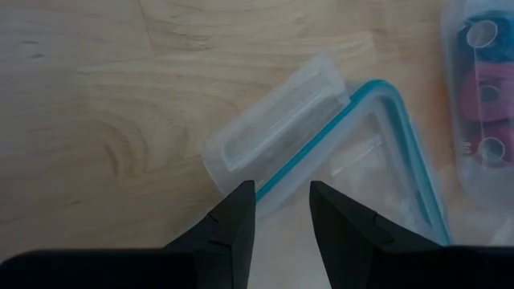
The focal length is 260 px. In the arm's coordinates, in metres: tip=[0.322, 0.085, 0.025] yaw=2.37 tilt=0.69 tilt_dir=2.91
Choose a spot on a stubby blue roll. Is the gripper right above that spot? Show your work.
Stubby blue roll: pixel (482, 33)
Going straight down, the gripper lands at: (251, 184)
Error right in the picture ≈ 0.202 m
Error up in the picture ≈ 0.111 m
Picture right, in the arm's axes = (cos(yaw), sin(yaw)) = (cos(2.37), sin(2.37)) = (-0.717, 0.697)
Picture up, in the arm's axes = (-sin(yaw), cos(yaw)) = (-0.697, -0.717)
Move = error right * picture right + error up * picture up = 0.202 * (-0.717, 0.697) + 0.111 * (-0.697, -0.717) = (-0.222, 0.061) m
Goal = tip + move = (0.322, 0.085) + (-0.222, 0.061) = (0.100, 0.146) m
Length of the move = sqrt((-0.222)^2 + 0.061^2) = 0.230 m
Lined up (within 0.02 m)? 0.230 >= 0.02, so no
